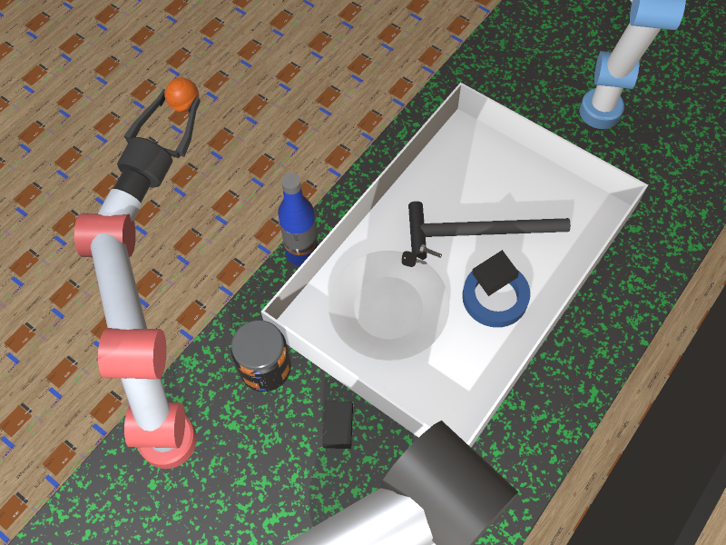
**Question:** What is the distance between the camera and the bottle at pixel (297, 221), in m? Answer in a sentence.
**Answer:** In camera coordinates, the bottle at pixel (297, 221) has a depth of 1.34m.

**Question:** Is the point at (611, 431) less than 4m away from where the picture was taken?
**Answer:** Yes.

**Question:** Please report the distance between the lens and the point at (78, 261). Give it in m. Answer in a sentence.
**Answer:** As far as I can tell, the point at (78, 261) is 2.54m from the camera.

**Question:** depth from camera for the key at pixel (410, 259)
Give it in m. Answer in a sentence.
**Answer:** The estimated depth of the key at pixel (410, 259) from the camera is 1.44m.

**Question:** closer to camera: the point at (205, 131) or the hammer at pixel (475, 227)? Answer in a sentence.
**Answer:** Measured from the camera, the closer of the point at (205, 131) and the hammer at pixel (475, 227) is the hammer at pixel (475, 227).

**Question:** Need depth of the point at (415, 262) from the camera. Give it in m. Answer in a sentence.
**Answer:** Looking through the camera, the point at (415, 262) is about 1.44m away.

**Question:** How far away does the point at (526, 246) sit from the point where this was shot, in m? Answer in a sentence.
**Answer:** The range from the camera to the point at (526, 246) is 1.48m.

